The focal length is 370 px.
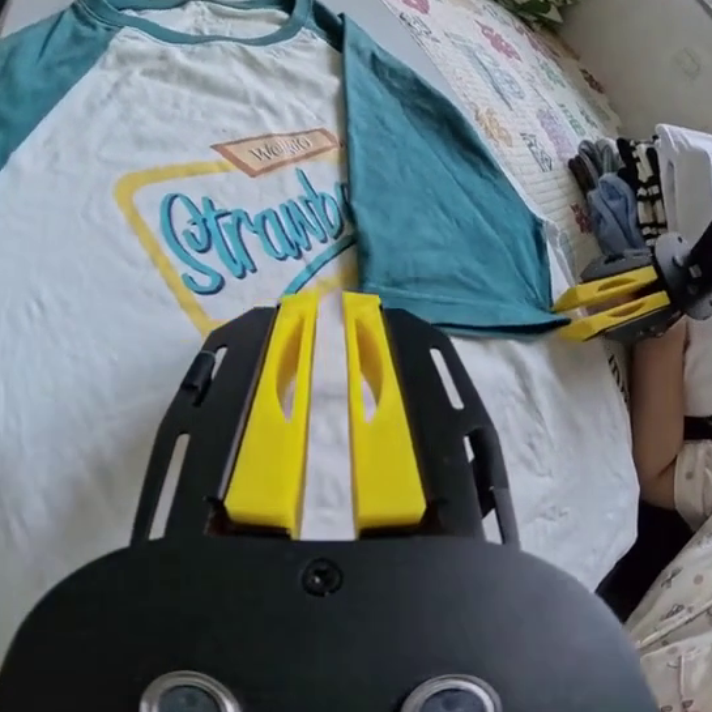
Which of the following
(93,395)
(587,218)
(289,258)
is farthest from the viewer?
(587,218)

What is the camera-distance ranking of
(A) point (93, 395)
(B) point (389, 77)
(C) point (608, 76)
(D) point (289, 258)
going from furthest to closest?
(C) point (608, 76), (B) point (389, 77), (D) point (289, 258), (A) point (93, 395)

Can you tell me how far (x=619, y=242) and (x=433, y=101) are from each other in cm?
46.5

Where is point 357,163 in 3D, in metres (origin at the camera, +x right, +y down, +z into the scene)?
(0.003, -0.191, 0.334)

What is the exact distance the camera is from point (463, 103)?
0.490 meters

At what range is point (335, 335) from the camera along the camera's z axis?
0.289 meters

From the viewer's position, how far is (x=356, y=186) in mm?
328

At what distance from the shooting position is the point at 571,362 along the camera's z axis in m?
0.441

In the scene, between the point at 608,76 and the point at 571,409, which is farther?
the point at 608,76

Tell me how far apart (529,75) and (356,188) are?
35.88 inches

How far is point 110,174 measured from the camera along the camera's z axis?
0.228m

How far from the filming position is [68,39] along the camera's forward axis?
0.209 metres

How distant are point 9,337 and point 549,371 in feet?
1.703

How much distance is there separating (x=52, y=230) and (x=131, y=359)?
0.118m

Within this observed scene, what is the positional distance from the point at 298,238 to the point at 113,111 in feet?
0.698

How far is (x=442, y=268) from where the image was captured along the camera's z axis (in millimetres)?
353

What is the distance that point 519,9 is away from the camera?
107.9 centimetres

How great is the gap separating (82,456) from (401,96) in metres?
0.510

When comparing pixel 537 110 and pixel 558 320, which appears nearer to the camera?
pixel 558 320

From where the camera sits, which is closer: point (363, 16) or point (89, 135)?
point (89, 135)

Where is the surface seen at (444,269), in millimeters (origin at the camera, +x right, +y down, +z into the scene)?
(90, -84, 354)

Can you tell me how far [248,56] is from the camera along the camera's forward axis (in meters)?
0.302

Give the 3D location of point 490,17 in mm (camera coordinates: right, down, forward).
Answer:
(501, -1132, 866)
